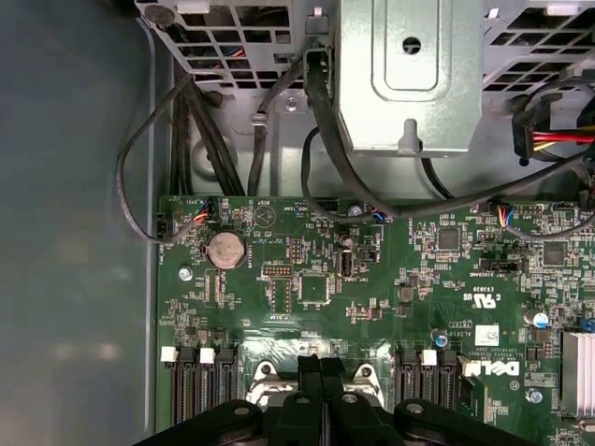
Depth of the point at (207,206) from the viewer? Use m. Roughly 0.191 metres.
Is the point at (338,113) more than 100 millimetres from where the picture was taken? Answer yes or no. Yes.
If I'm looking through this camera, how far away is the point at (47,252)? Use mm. Close to 123 millimetres.
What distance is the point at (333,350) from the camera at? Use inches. Around 8.0 inches.
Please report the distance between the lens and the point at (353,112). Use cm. Estimated at 12.5 centimetres.
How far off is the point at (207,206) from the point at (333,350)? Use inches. Just about 4.1 inches.
